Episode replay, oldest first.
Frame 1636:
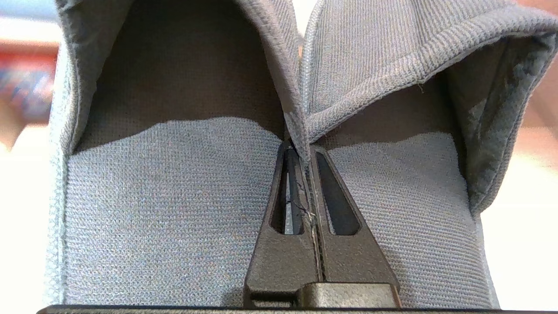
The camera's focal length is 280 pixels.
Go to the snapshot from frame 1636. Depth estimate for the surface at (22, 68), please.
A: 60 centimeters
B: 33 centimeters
A
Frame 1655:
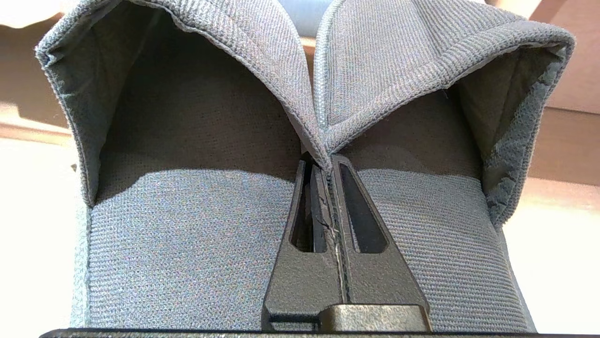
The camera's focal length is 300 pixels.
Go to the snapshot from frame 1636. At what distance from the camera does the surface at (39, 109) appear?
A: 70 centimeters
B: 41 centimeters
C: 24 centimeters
A
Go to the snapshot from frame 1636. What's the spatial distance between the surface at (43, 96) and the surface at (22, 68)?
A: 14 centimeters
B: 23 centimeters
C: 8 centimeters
C
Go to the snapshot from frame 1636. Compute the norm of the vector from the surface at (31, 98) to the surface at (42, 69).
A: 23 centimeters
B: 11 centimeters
B
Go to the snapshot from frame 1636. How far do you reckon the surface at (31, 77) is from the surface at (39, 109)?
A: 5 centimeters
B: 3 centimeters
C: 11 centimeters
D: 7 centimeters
C
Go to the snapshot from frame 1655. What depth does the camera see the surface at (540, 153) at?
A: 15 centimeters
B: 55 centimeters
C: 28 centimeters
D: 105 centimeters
D
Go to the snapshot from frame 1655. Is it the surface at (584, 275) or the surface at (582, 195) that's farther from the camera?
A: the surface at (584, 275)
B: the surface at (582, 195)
B
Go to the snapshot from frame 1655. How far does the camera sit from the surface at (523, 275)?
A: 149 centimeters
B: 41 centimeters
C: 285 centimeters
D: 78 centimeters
D
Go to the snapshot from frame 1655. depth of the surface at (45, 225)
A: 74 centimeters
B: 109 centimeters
A
